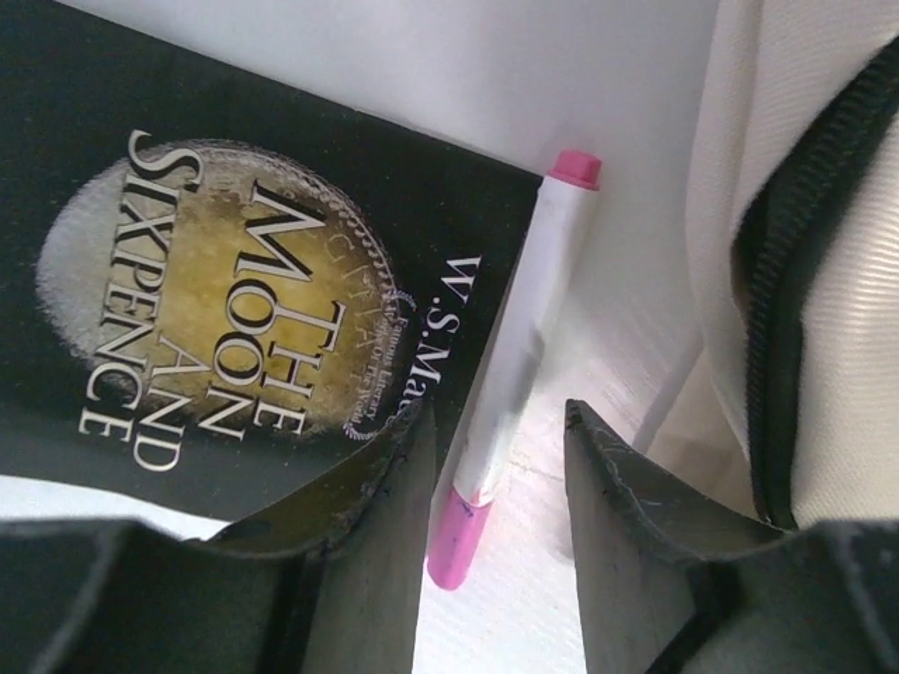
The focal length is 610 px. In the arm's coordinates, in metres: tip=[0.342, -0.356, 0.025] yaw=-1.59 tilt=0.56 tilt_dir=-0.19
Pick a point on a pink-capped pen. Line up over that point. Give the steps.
Pink-capped pen: at (526, 323)
Spot straight below the gripper: (495, 401)
Gap right in the picture ≈ 0.008 m
Gap up in the picture ≈ 0.021 m
Picture right, in the arm's axes = (cos(yaw), sin(yaw)) = (cos(-1.59), sin(-1.59)) = (-0.019, -1.000)
Picture up, in the arm's axes = (-sin(yaw), cos(yaw)) = (1.000, -0.019)
Move = gap right * picture right + gap up * picture up = 0.008 * (-0.019, -1.000) + 0.021 * (1.000, -0.019) = (0.021, -0.008) m
Target = tip + move = (0.342, -0.356) + (0.021, -0.008) = (0.363, -0.364) m
Distance to move = sqrt(0.021^2 + (-0.008)^2) = 0.022 m
Lined up already (within 0.02 m)? 0.022 >= 0.02, so no
